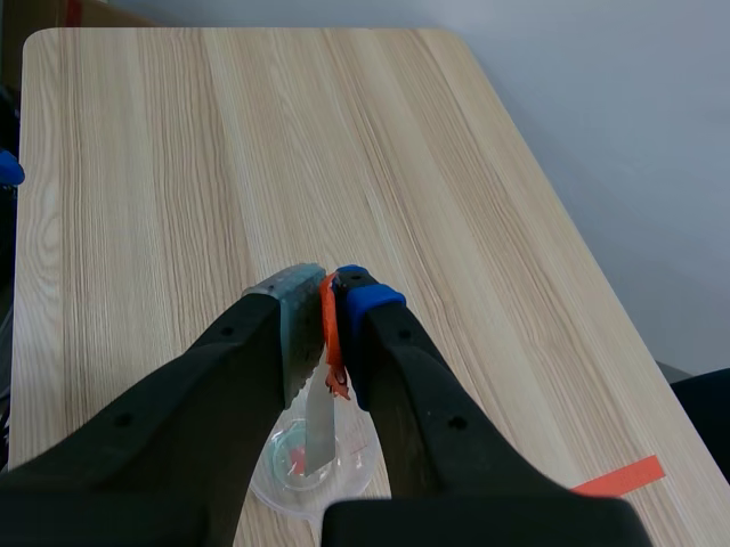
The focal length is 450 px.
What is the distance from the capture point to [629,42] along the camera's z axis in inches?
25.75

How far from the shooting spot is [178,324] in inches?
16.09

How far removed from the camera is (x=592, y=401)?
0.449 m

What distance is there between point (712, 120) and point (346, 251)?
2.084 feet

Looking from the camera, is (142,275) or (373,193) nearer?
(142,275)

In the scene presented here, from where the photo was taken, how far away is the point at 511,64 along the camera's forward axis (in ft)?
2.438

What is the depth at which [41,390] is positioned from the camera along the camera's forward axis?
36.0 centimetres

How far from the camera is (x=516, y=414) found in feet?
1.401

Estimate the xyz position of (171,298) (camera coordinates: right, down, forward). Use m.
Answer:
(-0.189, 0.025, 0.420)

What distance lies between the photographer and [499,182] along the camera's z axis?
57.9 cm

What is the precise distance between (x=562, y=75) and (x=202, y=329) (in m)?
0.682

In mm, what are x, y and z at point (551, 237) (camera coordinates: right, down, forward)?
(222, -42, 549)

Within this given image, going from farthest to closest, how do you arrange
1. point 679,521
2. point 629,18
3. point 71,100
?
point 629,18 → point 71,100 → point 679,521

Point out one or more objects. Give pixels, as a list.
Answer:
- strip (330, 321)
- beaker (354, 462)

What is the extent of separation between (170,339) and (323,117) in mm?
335

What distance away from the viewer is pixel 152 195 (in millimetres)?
470

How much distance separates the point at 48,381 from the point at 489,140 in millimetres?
569

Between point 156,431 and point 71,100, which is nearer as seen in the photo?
point 156,431
